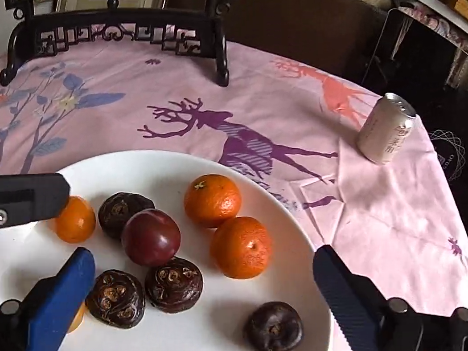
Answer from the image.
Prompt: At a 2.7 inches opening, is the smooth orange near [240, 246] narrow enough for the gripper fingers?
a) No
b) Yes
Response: b) Yes

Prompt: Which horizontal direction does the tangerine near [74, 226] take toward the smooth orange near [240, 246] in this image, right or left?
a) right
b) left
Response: a) right

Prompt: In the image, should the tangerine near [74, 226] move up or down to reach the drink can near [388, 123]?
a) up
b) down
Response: a) up

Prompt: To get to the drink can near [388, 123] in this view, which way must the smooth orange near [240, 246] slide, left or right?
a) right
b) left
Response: a) right

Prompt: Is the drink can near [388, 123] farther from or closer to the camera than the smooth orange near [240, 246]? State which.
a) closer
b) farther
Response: b) farther

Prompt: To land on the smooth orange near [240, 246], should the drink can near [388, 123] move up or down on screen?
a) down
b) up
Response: a) down

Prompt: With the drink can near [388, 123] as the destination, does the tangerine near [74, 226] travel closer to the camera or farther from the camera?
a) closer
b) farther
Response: b) farther

